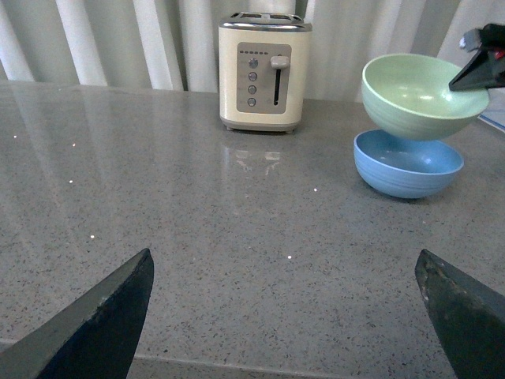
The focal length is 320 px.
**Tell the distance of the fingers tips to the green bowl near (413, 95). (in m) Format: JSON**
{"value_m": 0.443}

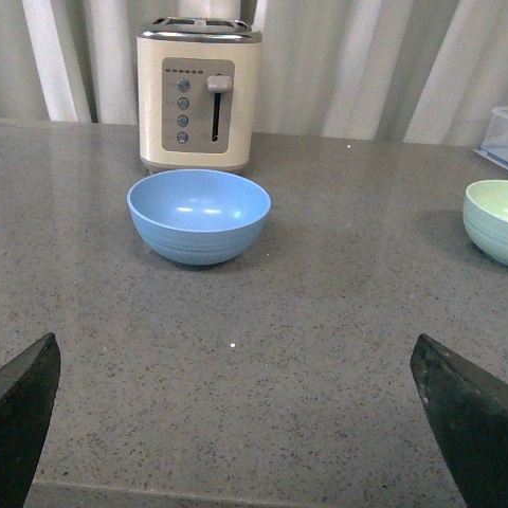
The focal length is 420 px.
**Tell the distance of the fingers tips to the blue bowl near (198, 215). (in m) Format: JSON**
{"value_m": 0.374}

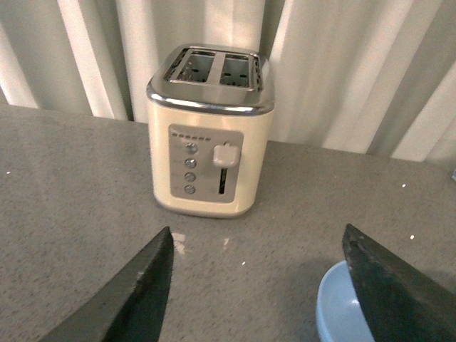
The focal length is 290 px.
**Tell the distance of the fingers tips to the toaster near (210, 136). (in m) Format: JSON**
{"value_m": 0.249}

